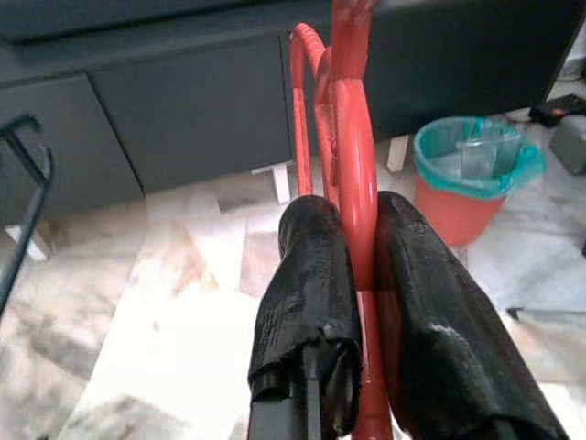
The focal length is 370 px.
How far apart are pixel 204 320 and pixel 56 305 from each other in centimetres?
38.4

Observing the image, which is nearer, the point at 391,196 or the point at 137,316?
the point at 391,196

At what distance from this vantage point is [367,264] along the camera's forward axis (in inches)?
3.13

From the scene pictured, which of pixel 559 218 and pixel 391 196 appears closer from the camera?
pixel 391 196

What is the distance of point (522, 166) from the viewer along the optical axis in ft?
2.58

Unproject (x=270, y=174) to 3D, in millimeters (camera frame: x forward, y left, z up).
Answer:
(1230, 77, 122)

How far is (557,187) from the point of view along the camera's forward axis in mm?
1122

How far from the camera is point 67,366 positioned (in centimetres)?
82.1

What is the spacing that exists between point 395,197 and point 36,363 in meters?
1.02

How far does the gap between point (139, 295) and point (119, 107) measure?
0.47 m

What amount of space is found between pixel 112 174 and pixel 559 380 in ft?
3.43

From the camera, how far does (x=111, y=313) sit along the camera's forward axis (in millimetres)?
901

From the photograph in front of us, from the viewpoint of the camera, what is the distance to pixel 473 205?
84.8cm

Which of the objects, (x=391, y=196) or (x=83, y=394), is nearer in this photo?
(x=391, y=196)

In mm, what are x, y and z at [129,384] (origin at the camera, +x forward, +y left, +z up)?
(790, 353, -373)

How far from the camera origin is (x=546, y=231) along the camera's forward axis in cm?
100.6

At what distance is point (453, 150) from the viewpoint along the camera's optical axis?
0.93 metres
